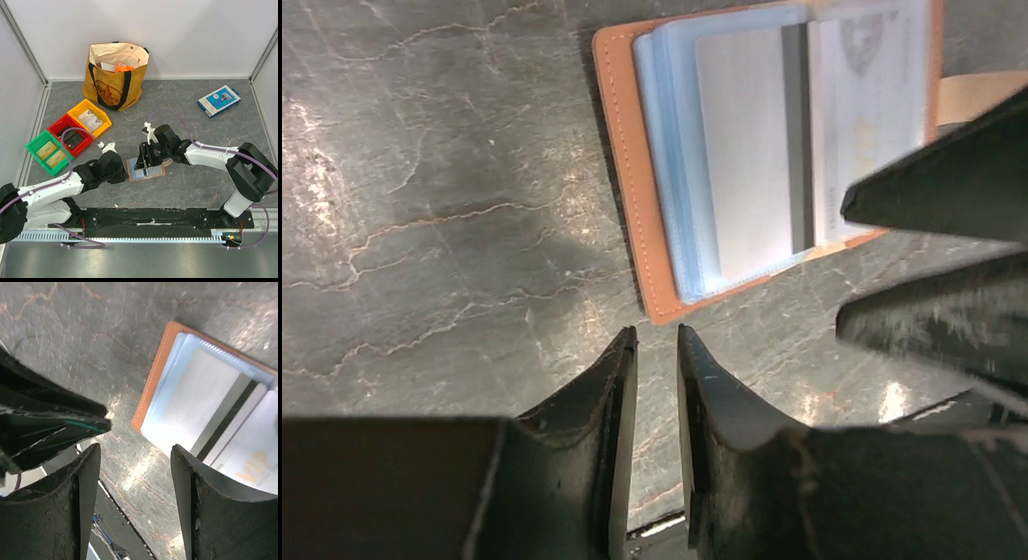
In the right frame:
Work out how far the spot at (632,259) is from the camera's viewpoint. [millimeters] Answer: around 172 mm
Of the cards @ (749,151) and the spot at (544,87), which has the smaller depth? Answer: the spot at (544,87)
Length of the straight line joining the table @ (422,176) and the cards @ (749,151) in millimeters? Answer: around 108 mm
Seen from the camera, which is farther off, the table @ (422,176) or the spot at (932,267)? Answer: the spot at (932,267)
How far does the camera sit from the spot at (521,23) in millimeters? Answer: around 131 mm
